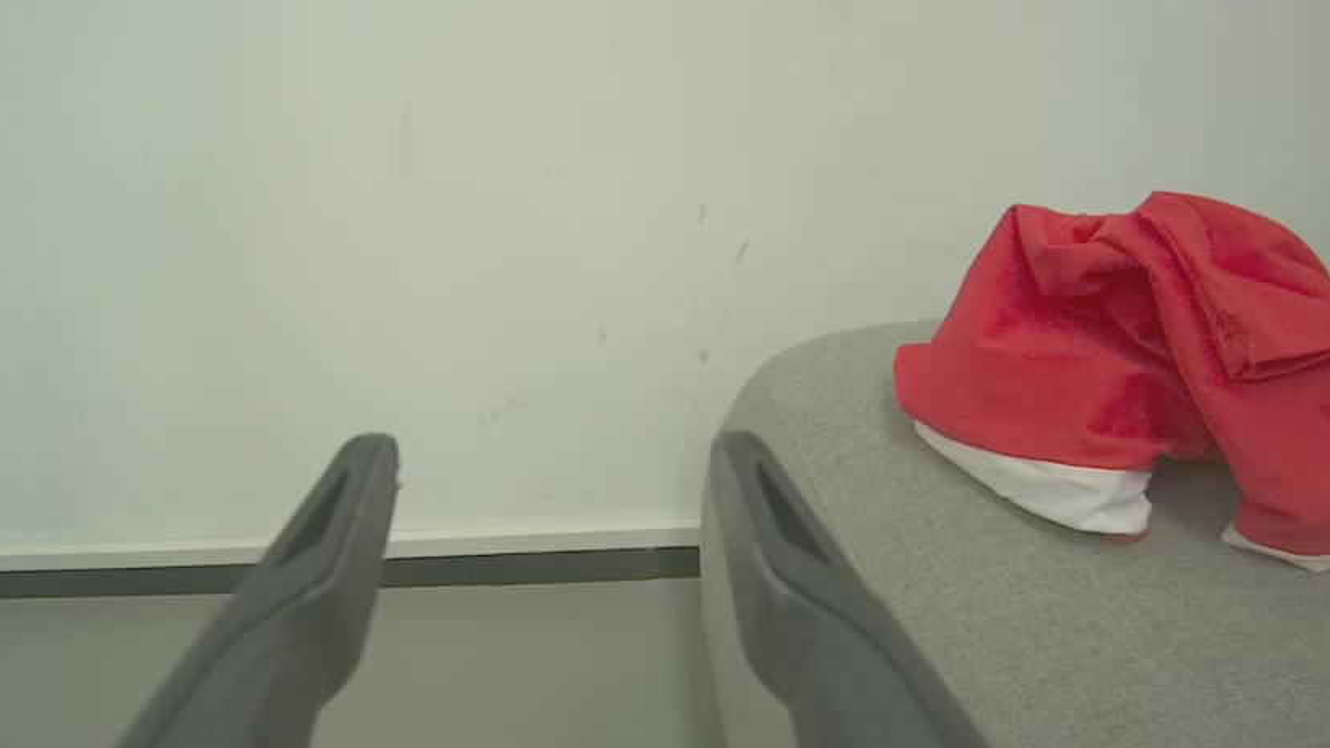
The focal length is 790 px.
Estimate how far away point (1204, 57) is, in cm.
57.7
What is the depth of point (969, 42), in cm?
58.1
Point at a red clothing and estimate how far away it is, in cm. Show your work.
Position in the image: (1154, 335)
Endpoints: (1160, 453), (1244, 211)
Size in the image = √((1244 - 1160)² + (453 - 211)²) = 256 px
Actual size ≈ 10.4 cm
Distance from the camera = focal length × actual size / size in the image = 790 × 10.4 / 256 = 32.1 cm
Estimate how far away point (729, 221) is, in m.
0.651
